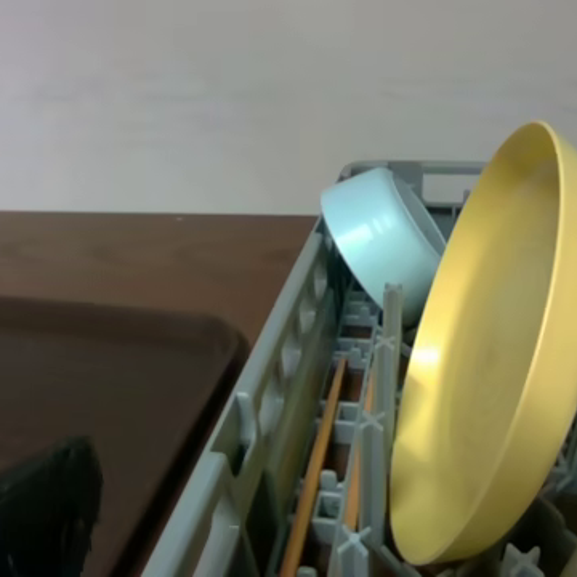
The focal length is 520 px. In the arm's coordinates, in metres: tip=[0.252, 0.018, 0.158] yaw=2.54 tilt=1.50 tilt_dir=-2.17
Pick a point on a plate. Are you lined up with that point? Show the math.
Plate: at (505, 342)
Going straight down, the gripper lands: below the picture
Offset right in the picture: about 0.071 m
Offset up in the picture: about 0.134 m
Picture right, in the arm's axes = (cos(yaw), sin(yaw)) = (cos(2.54), sin(2.54)) = (-0.824, 0.566)
Picture up, in the arm's axes = (-sin(yaw), cos(yaw)) = (-0.566, -0.824)
Move = offset right * picture right + offset up * picture up = 0.071 * (-0.824, 0.566) + 0.134 * (-0.566, -0.824) = (-0.134, -0.070) m
New position = tip + move = (0.252, 0.018) + (-0.134, -0.070) = (0.118, -0.052) m
Distance to move = sqrt((-0.134)^2 + (-0.070)^2) = 0.151 m
Lined up (within 0.02 m)? 0.151 >= 0.02, so no
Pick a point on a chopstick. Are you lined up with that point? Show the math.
Chopstick: at (306, 502)
Going straight down, the gripper lands: below the picture
Offset right in the picture: about -0.028 m
Offset up in the picture: about 0.111 m
Picture right, in the arm's axes = (cos(yaw), sin(yaw)) = (cos(2.54), sin(2.54)) = (-0.824, 0.566)
Picture up, in the arm's axes = (-sin(yaw), cos(yaw)) = (-0.566, -0.824)
Move = offset right * picture right + offset up * picture up = -0.028 * (-0.824, 0.566) + 0.111 * (-0.566, -0.824) = (-0.040, -0.107) m
New position = tip + move = (0.252, 0.018) + (-0.040, -0.107) = (0.212, -0.089) m
Distance to move = sqrt((-0.040)^2 + (-0.107)^2) = 0.114 m
Lined up (within 0.02 m)? 0.114 >= 0.02, so no
